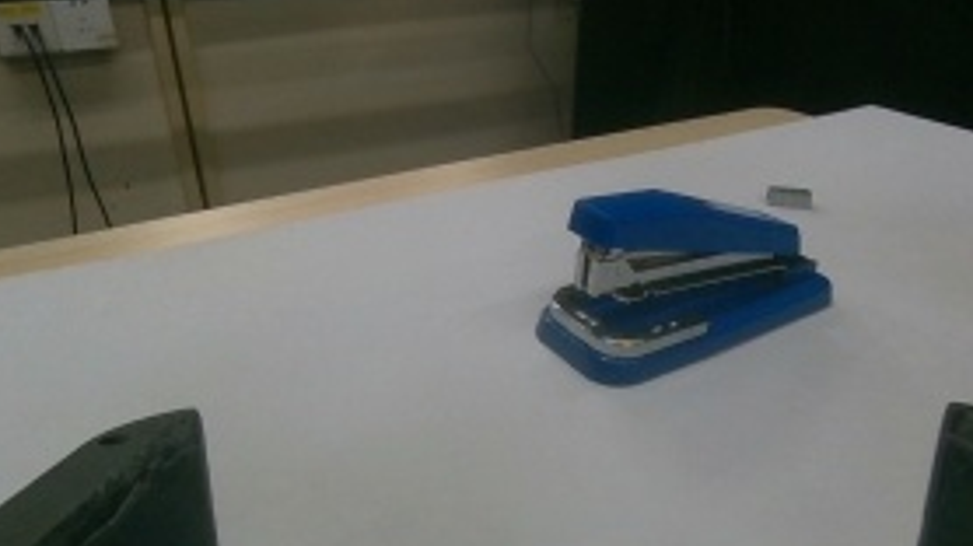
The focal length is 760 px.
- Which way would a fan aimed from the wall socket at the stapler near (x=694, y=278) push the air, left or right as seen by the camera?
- Right
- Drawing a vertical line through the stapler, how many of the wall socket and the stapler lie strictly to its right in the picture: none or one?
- None
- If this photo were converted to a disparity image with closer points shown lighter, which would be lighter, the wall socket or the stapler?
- The stapler
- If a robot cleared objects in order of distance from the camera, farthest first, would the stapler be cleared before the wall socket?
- No
